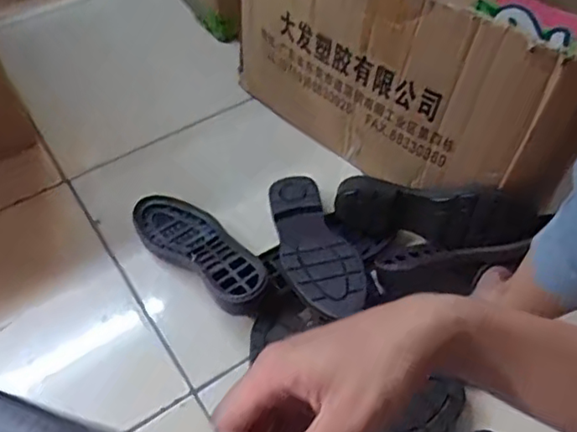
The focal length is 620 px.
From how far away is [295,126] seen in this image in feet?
3.518

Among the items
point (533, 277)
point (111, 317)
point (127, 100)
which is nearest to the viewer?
point (533, 277)

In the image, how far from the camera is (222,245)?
0.856 m

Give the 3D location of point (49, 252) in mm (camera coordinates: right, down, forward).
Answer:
(-357, 55, 925)

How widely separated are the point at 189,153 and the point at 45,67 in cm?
58.0

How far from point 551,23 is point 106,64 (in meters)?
0.969

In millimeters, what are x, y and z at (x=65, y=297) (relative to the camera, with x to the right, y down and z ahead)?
(-324, 119, 899)

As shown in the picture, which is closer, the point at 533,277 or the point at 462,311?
the point at 462,311

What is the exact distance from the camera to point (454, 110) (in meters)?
0.925

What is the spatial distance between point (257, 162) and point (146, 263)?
31.4cm

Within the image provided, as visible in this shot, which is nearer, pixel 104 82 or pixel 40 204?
pixel 40 204

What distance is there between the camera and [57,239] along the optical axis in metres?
0.929

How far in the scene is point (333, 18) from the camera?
0.832m

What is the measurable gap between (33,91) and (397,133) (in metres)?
1.027

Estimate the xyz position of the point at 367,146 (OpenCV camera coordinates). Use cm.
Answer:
(12.1, -10.7, 94.5)

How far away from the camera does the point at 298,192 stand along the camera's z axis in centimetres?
93.2

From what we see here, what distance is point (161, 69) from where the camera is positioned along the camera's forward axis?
1416 mm

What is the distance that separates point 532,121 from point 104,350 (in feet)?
2.211

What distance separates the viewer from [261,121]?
3.611 ft

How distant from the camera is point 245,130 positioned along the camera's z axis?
1113mm

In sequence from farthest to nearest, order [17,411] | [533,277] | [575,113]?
[575,113] → [533,277] → [17,411]

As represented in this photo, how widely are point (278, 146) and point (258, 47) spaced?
0.169m

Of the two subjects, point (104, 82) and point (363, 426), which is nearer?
point (363, 426)
